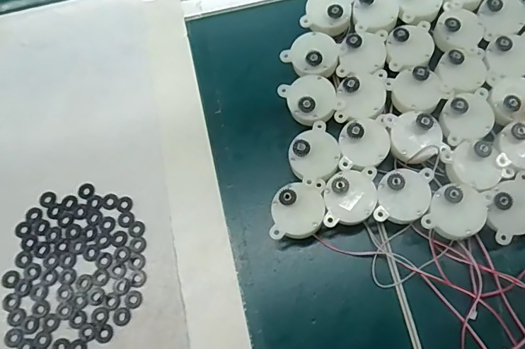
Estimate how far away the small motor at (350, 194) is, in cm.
27.0
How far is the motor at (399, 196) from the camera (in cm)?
27.0
